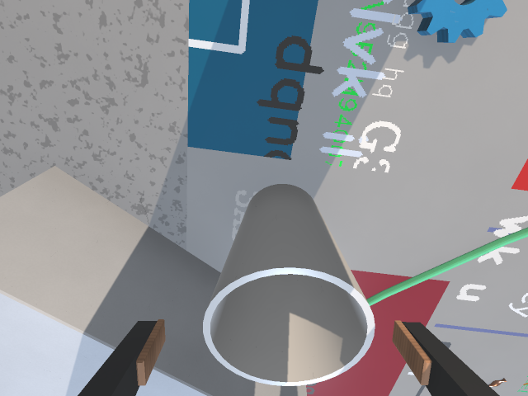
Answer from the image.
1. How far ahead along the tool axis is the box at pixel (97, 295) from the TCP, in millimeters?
around 45 millimeters
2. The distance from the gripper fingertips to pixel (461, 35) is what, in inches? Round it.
around 7 inches
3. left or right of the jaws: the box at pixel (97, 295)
left
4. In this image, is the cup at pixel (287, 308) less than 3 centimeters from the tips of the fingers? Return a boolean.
false
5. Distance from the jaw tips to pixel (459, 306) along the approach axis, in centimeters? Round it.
around 12 centimeters
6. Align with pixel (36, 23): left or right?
left
